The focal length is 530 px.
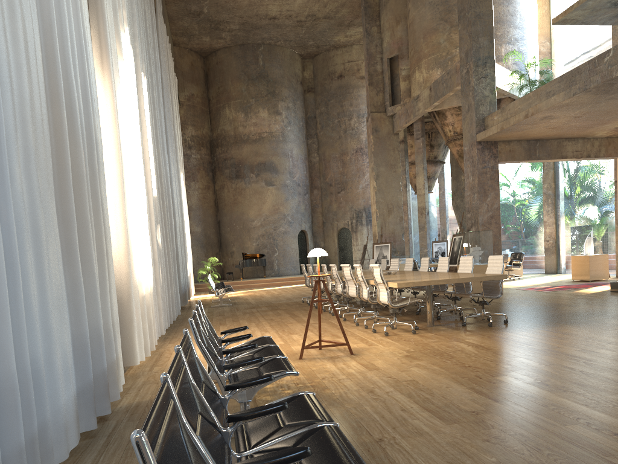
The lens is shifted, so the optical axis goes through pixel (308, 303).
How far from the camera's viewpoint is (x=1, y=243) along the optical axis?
233 cm

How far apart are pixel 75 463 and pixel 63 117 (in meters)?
2.25

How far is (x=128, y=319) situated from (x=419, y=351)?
3.37m

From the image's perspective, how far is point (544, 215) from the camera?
1900cm

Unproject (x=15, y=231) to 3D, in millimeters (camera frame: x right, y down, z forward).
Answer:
(-1384, -343, 2506)

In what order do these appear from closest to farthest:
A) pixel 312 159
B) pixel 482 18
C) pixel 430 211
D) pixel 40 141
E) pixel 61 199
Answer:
pixel 40 141
pixel 61 199
pixel 482 18
pixel 312 159
pixel 430 211

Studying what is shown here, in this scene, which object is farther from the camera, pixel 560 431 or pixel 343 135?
pixel 343 135

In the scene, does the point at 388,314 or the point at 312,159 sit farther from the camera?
the point at 312,159

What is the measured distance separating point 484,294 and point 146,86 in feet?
21.8

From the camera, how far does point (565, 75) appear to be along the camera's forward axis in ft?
34.4

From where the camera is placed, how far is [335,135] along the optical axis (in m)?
27.2

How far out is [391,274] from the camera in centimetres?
988

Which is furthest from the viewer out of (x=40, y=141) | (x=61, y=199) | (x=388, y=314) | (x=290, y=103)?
(x=290, y=103)

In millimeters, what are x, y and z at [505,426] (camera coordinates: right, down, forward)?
(1282, 798, 3460)

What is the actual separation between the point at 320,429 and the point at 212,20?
24.3m

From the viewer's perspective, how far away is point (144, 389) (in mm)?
5221

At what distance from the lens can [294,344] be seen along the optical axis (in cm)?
732

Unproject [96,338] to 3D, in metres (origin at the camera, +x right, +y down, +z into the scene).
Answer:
(-1.61, 0.26, 4.03)

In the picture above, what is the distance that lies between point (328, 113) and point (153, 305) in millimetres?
22390

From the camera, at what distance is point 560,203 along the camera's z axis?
32.7 m

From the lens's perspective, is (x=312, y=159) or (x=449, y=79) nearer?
(x=449, y=79)

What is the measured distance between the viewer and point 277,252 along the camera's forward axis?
86.6ft

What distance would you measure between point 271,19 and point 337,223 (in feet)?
32.6
